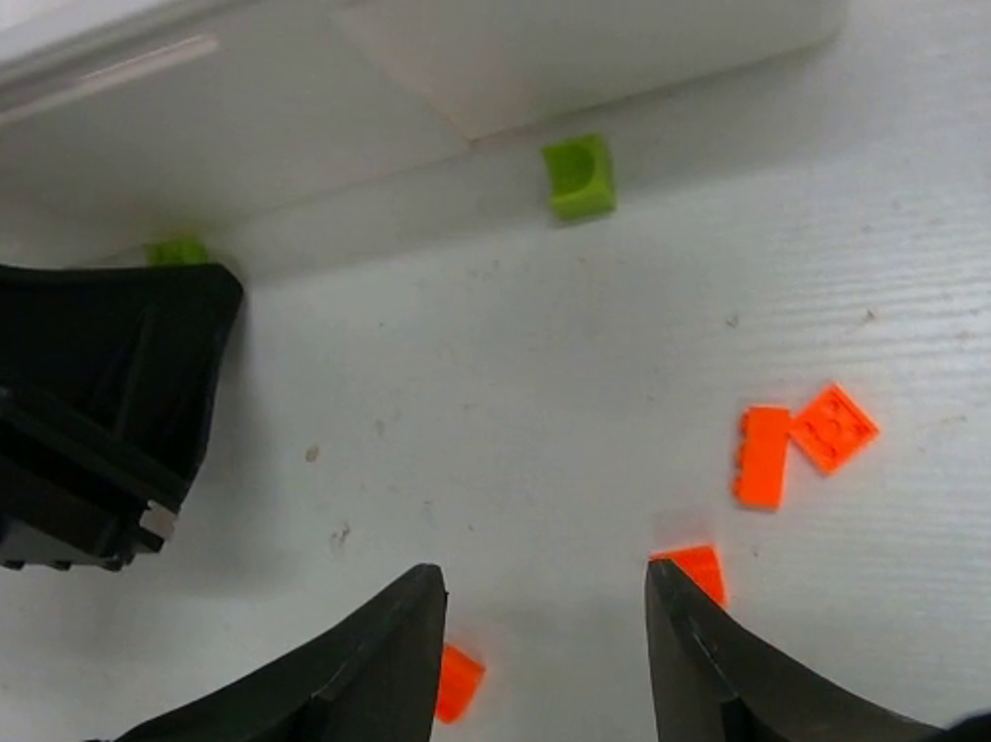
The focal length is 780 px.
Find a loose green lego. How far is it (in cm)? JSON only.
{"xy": [582, 176], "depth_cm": 20.1}
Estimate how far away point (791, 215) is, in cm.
19.2
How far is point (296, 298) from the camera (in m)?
0.24
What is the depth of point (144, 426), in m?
0.20
